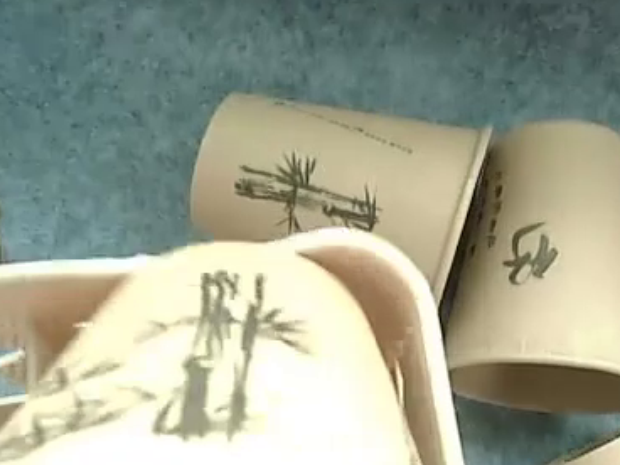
* **the point at 548,128 distance from viewpoint:** 25.5 centimeters
* **depth at the point at 339,113:** 25.7 centimeters
* **relative depth the point at 543,416 wrt the point at 504,293:** 4.2 centimeters
* **range the point at 157,96 to the point at 548,128:** 15.4 centimeters
